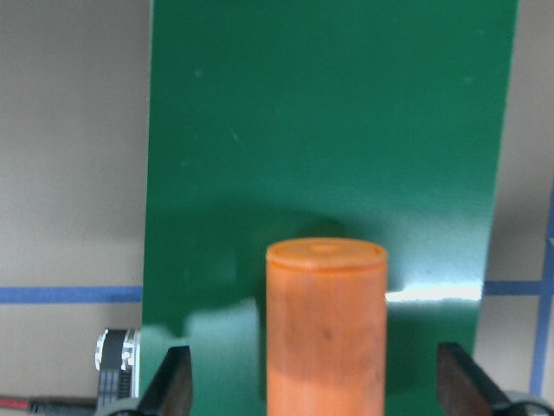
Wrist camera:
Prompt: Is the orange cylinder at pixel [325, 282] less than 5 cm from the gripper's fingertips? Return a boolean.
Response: True

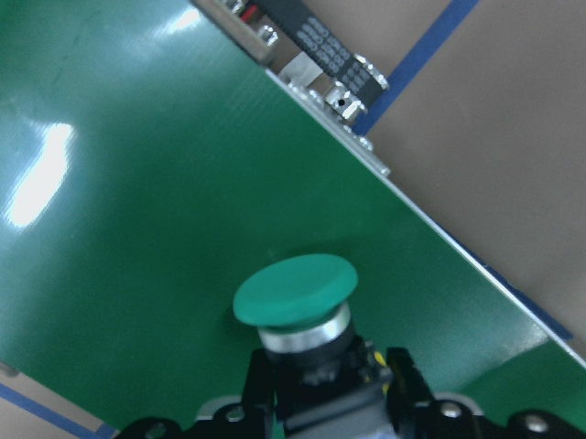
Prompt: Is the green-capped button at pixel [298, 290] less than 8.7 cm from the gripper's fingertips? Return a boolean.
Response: True

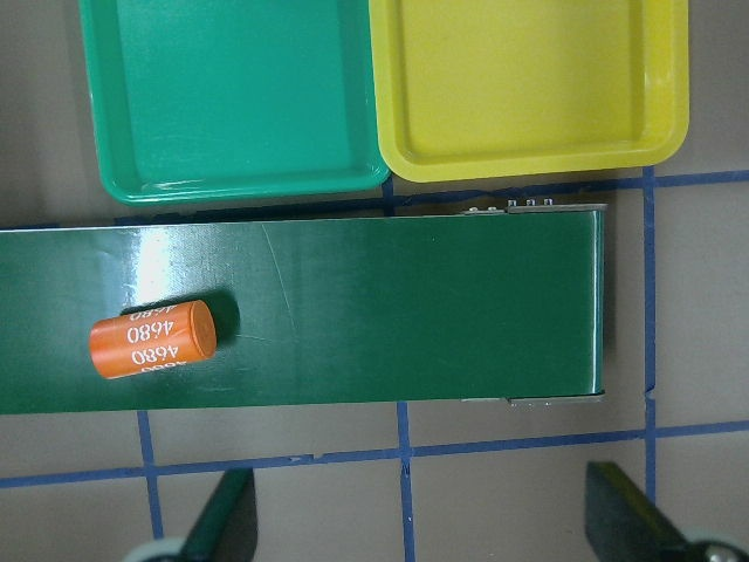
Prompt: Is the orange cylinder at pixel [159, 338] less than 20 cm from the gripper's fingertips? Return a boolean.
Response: False

